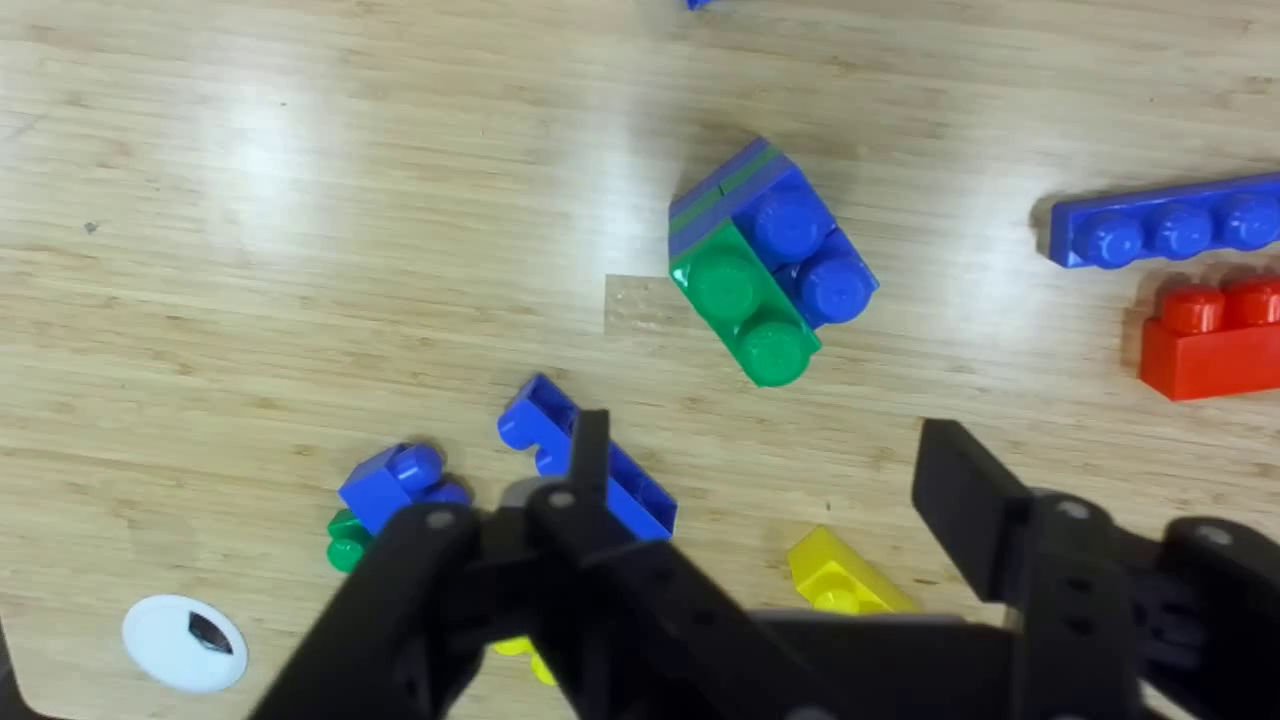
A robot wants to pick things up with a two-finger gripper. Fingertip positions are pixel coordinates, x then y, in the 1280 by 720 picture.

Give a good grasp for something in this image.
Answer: [[691, 333], [856, 209]]

